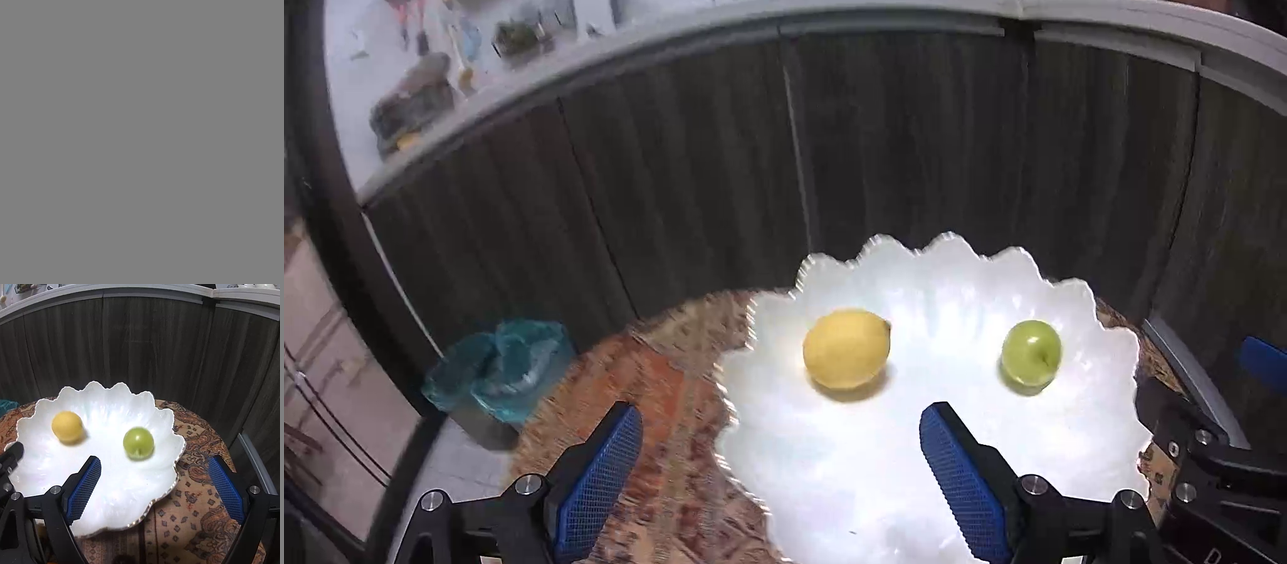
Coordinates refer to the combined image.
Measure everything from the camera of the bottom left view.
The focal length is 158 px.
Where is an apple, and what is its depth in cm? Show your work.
Pixel: (138, 443)
Edge pixels: (124, 449), (153, 438)
Span in the image = √((153 − 124)² + (449 − 438)²) = 31 px
Real span ≈ 4.7 cm
Distance = focal length × real span / span in the image = 158 × 4.7 / 31 = 24.0 cm
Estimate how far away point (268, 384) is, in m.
0.298
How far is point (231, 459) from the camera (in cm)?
27.1
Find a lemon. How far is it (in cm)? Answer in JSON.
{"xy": [66, 427], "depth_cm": 23.8}
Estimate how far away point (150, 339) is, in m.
0.605
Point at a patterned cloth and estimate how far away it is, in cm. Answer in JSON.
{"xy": [198, 513], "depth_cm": 18.9}
